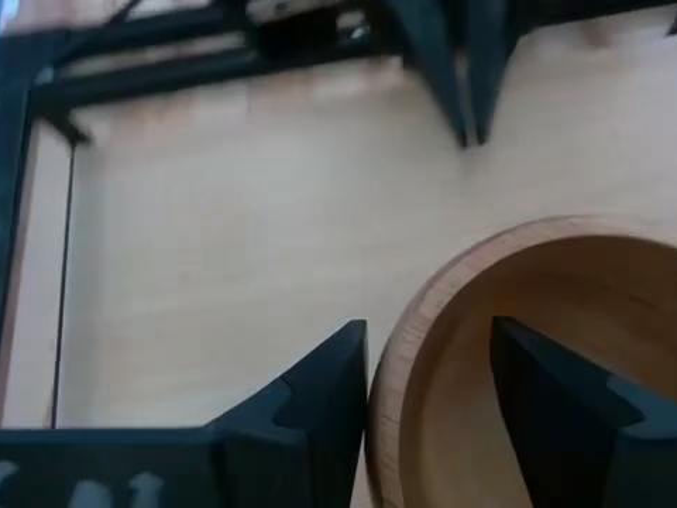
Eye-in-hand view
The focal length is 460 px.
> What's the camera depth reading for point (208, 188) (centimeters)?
18.2
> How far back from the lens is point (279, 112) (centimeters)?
19.3
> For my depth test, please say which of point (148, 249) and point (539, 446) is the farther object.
point (148, 249)
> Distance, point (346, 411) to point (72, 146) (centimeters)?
17.5
